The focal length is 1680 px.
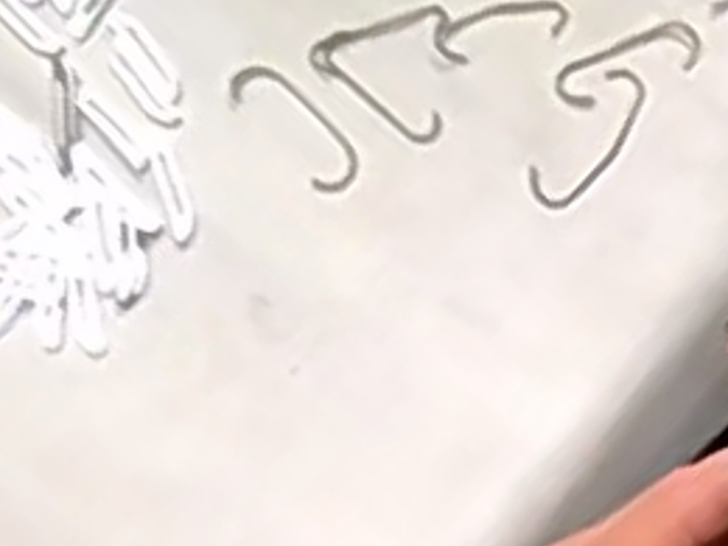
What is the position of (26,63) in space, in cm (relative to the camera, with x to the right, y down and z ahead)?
(-9.8, -6.1, 50.2)

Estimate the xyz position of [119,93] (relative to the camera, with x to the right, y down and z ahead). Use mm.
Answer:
(-71, -52, 498)

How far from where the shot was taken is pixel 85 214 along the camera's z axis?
48.8 centimetres

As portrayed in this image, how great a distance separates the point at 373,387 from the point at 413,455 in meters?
0.022

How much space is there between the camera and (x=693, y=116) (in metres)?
0.477

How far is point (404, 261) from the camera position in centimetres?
47.5

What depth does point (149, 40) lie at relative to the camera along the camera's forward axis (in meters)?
0.502

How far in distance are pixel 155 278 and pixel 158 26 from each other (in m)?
0.077

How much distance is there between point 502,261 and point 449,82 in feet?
0.184

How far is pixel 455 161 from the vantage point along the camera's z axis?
1.578 feet

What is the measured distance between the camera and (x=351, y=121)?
490mm

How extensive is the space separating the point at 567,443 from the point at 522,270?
51 millimetres

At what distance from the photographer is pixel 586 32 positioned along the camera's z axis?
19.31 inches

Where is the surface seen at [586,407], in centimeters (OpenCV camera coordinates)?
(6.1, 3.7, 45.7)

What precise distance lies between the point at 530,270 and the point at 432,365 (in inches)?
1.52

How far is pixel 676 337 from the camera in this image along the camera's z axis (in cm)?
46.0

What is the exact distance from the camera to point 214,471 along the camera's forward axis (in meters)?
0.463

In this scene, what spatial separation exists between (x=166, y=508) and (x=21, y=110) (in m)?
0.125
